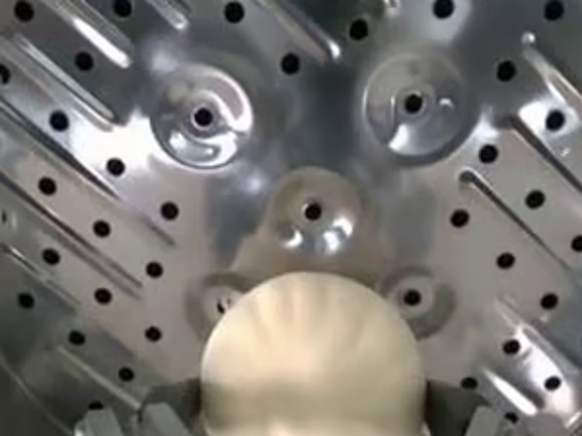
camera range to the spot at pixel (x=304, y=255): 24 centimeters
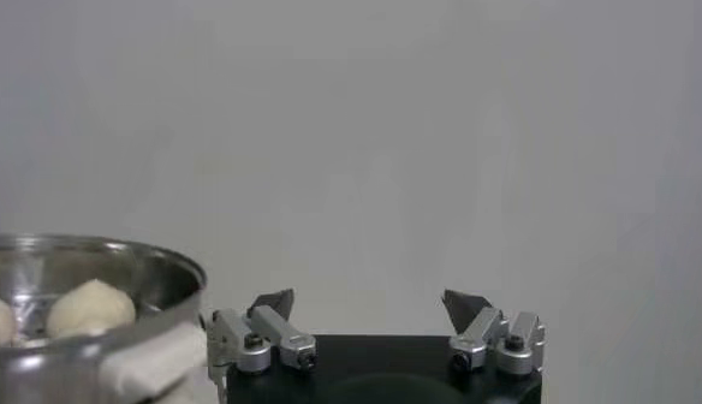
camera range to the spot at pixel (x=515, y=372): 15 centimeters
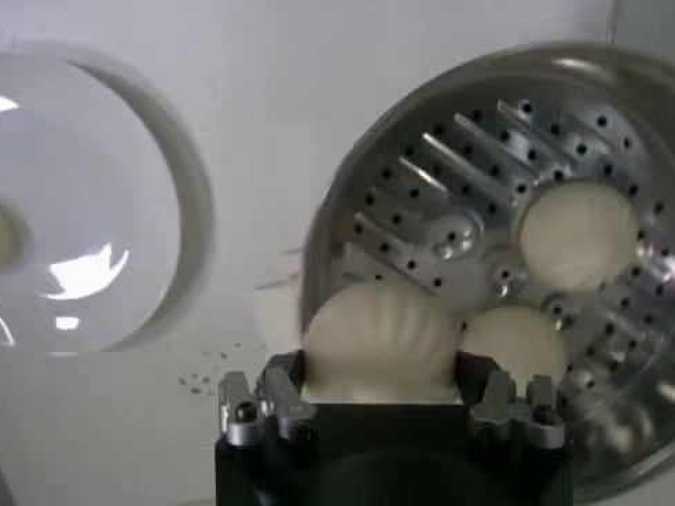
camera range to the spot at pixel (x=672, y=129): 28 centimeters
